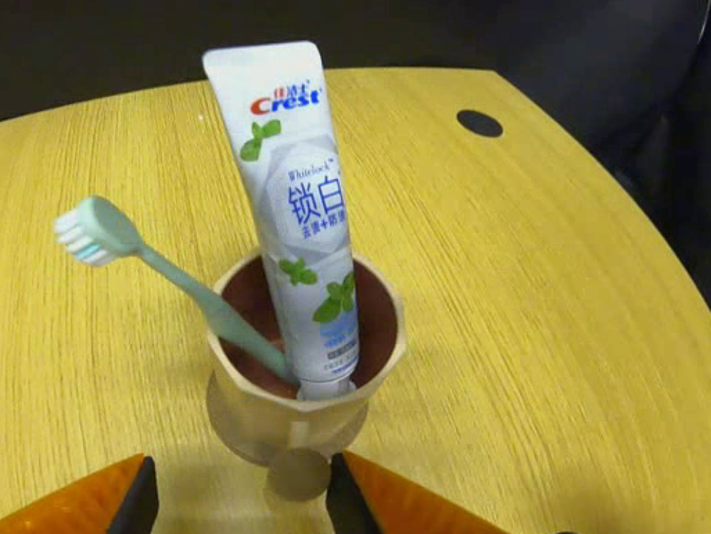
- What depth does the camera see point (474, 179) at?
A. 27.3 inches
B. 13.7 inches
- B. 13.7 inches
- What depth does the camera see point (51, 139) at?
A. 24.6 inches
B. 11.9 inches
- B. 11.9 inches
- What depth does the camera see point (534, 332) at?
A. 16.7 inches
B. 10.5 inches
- B. 10.5 inches
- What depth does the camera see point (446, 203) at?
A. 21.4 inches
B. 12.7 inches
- B. 12.7 inches
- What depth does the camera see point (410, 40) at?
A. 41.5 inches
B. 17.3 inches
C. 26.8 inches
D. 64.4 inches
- B. 17.3 inches
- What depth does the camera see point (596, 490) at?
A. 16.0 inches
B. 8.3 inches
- B. 8.3 inches
